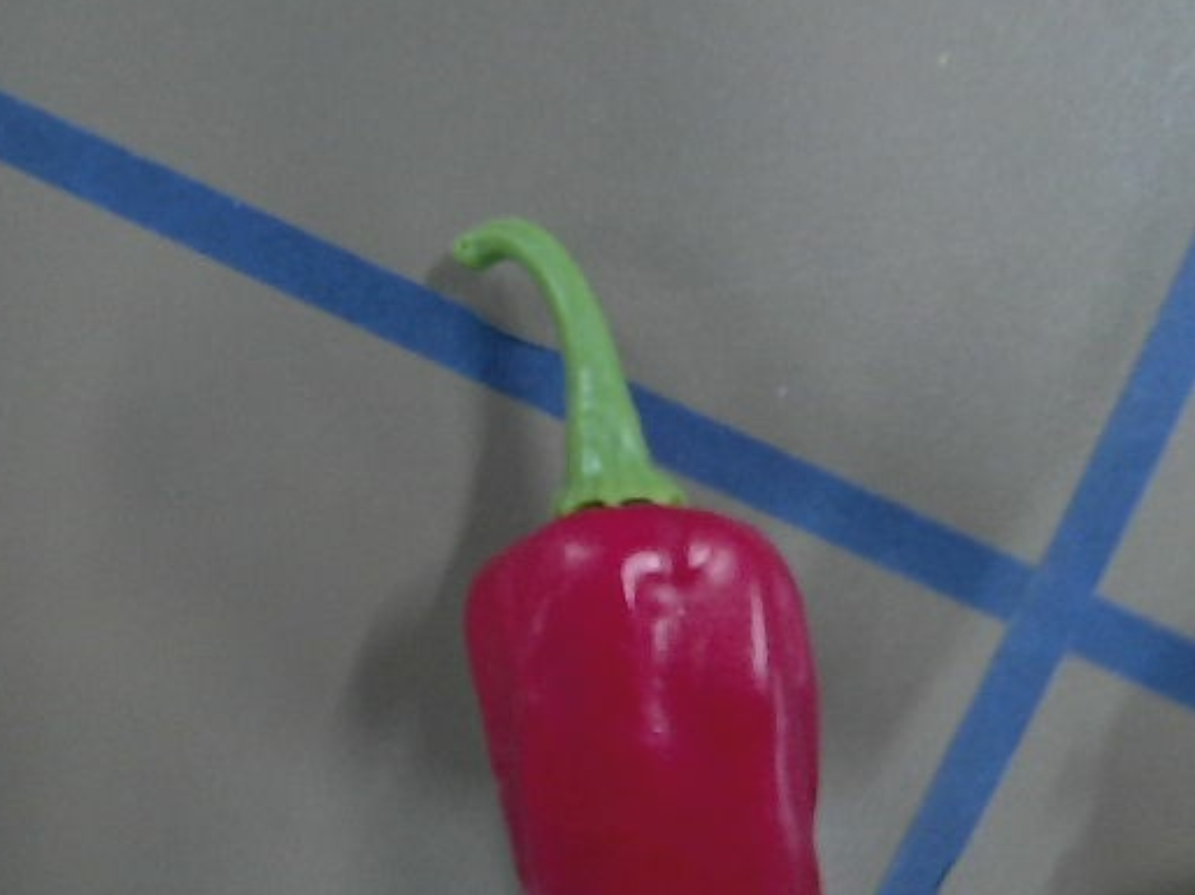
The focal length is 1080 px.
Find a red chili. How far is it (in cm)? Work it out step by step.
Pixel: (635, 635)
Edge pixels: (468, 630), (802, 620)
Span in pixels = sqrt((802 - 468)**2 + (630 - 620)**2) = 334 px
True span ~ 4.5 cm
Depth = focal length * true span / span in pixels = 1080 * 4.5 / 334 = 14.6 cm
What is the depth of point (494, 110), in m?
0.200
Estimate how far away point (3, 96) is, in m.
0.198
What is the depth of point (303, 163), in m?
0.199
